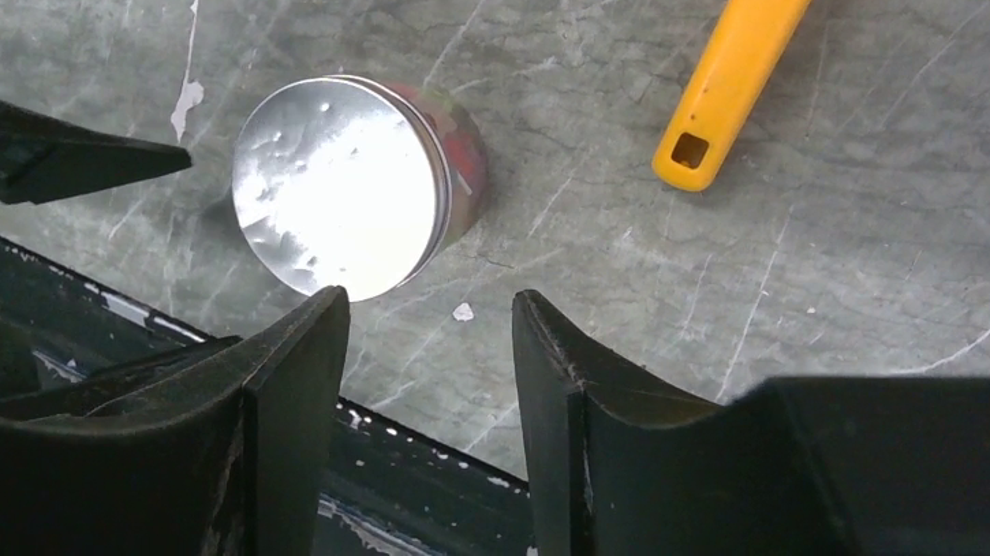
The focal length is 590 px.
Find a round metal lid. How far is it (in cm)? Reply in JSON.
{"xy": [335, 167], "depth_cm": 20.9}
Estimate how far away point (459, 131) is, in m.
0.236
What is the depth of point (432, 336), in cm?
28.9
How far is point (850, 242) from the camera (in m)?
0.224
